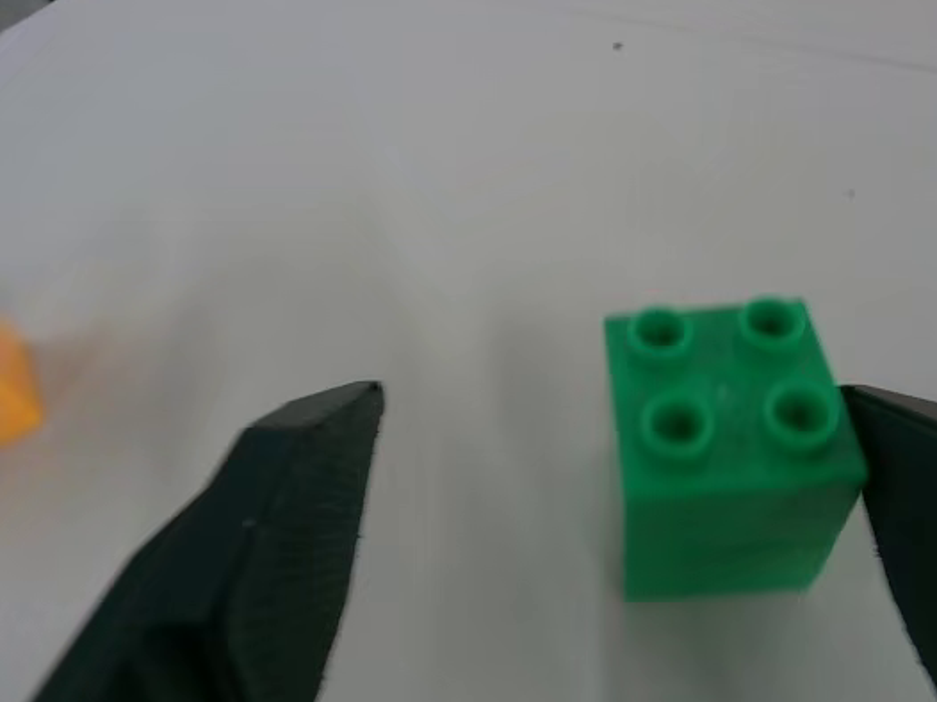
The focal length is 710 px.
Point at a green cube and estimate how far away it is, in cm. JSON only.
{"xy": [727, 446], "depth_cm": 9.3}
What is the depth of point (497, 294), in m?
0.17
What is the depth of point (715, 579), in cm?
11.3
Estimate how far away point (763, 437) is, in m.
0.09
